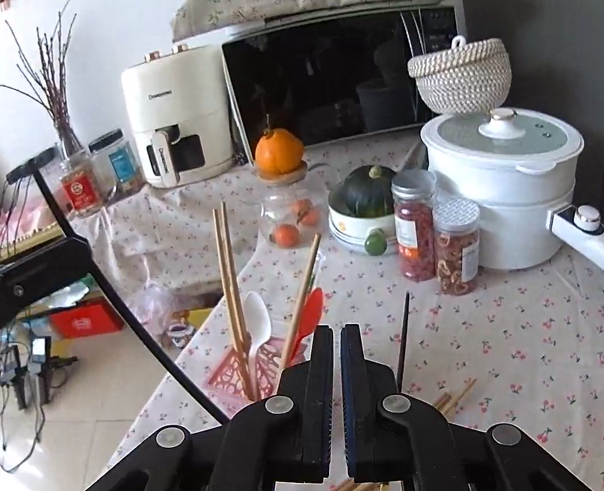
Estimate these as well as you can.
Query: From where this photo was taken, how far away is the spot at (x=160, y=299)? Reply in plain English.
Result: Approximately 76.1 cm.
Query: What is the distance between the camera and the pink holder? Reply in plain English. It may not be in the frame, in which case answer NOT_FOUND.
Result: I'd estimate 33.1 cm.
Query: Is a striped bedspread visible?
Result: No.
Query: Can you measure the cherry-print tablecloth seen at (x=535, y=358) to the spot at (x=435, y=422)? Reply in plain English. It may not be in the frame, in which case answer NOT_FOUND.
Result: ~35.2 cm
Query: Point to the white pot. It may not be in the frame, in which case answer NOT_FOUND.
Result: (x=500, y=198)
